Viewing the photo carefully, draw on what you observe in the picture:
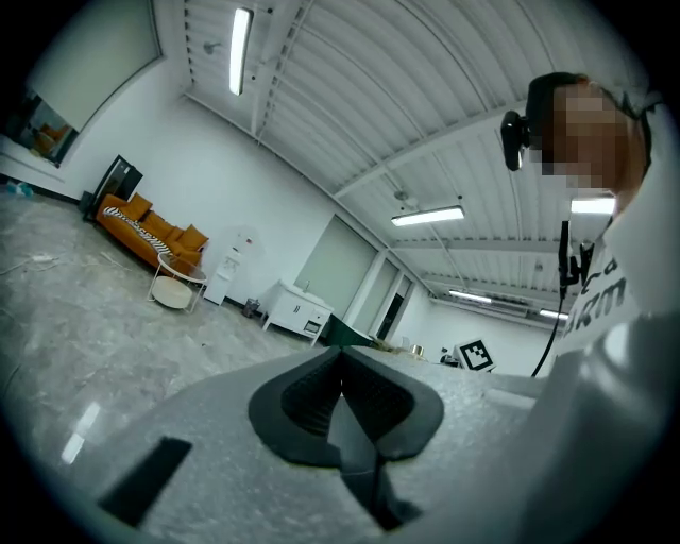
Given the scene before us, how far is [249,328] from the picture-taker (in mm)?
2081

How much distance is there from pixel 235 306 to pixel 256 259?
36.51 inches

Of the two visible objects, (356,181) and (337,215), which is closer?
(356,181)

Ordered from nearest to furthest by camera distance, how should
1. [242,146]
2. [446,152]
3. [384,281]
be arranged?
[446,152] < [242,146] < [384,281]

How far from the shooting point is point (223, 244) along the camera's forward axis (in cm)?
237.5

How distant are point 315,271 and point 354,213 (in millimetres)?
1536

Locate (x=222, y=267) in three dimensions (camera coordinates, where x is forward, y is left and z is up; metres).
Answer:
(2.134, 1.808, 0.022)

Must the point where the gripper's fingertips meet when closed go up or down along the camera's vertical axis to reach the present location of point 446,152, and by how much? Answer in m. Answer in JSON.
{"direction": "up", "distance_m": 1.393}

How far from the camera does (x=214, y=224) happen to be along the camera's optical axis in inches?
88.98

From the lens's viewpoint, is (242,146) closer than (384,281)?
Yes

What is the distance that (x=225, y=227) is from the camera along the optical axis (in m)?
2.366

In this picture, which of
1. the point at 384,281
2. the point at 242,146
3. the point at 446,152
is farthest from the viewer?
the point at 384,281

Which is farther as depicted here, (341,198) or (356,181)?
(341,198)

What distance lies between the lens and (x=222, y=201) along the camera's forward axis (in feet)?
7.502

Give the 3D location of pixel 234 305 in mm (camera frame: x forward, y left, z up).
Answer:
(2526, 1902, -661)

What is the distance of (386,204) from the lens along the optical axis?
287.4 cm

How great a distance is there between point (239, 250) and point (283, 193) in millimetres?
1349

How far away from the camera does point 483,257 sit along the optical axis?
101.28 inches

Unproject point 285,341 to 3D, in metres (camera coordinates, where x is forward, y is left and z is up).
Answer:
(2.364, 0.886, -1.173)

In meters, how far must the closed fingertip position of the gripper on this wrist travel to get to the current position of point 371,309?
4.520

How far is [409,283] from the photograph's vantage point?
5222 mm

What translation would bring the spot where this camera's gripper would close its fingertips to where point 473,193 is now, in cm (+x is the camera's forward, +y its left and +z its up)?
(154.7, -176.0, 105.2)

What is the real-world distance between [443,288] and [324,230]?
14.817 ft

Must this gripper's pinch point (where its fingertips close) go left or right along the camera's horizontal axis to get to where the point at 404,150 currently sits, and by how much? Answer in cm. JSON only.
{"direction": "right", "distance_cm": 77.3}

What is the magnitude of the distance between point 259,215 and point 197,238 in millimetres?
1140

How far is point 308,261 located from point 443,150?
2.883 m

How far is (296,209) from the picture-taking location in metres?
2.974
